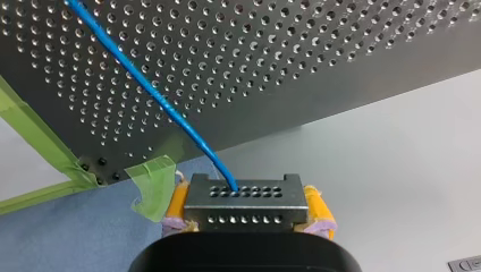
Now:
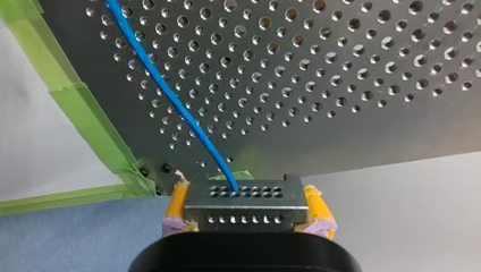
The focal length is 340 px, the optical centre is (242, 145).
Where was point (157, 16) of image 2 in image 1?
[72, 48]
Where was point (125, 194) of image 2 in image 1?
[74, 189]
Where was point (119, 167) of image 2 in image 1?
[64, 166]
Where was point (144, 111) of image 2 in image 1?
[75, 118]
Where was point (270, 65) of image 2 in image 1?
[162, 74]
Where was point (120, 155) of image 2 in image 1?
[63, 156]
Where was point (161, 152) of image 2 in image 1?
[96, 149]
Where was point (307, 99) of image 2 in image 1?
[194, 95]
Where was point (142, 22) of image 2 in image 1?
[61, 52]
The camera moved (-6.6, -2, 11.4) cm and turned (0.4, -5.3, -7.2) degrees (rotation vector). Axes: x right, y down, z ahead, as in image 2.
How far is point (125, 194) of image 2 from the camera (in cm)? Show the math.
Match in image 1: (74, 189)
Lens distortion: small
With the camera's turn undone = (74, 189) rotated by (-0.4, 5.3, 7.2) degrees = (107, 171)
Parallax in y = 171 - 194 = -23 px
Pixels from centre = 171 - 145 = 26 px
Depth = (focal length * move down - pixels from centre * move ahead) / parallax = (340 * (-2) - 26 * 11.4) / (-23) = (-680 - 296.4) / (-23) = -976.4 / (-23) = 42.5 cm
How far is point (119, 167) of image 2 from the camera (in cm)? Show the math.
Match in image 1: (64, 166)
Lens distortion: small
With the camera's turn undone = (64, 166) rotated by (-0.4, 5.3, 7.2) degrees = (101, 148)
Parallax in y = 148 - 167 = -19 px
Pixels from centre = 148 - 145 = 3 px
Depth = (focal length * move down - pixels from centre * move ahead) / parallax = (340 * (-2) - 3 * 11.4) / (-19) = (-680 - 34.2) / (-19) = -714.2 / (-19) = 37.6 cm
